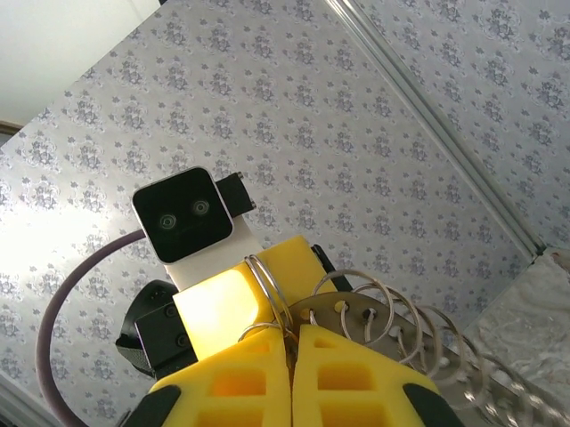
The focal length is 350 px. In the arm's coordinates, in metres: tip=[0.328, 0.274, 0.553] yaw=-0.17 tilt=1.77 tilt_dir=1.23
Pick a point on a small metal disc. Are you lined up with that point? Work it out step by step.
Small metal disc: at (343, 313)
Going straight down, the gripper lands at: (290, 345)
Offset right in the image ≈ 0.016 m
Offset up in the image ≈ 0.009 m
Image right, in the arm's axes = (cos(yaw), sin(yaw)) = (cos(-0.17), sin(-0.17)) = (0.986, -0.169)
Image up, in the arm's axes = (-sin(yaw), cos(yaw)) = (0.169, 0.986)
Move = offset right × image right + offset up × image up = 0.016 × (0.986, -0.169) + 0.009 × (0.169, 0.986) = (0.017, 0.006) m
Target = tip + move = (0.328, 0.274) + (0.017, 0.006) = (0.345, 0.280) m
Distance to move = √(0.017² + 0.006²) = 0.018 m
Lined up (within 0.02 m)? 0.018 < 0.02, so yes
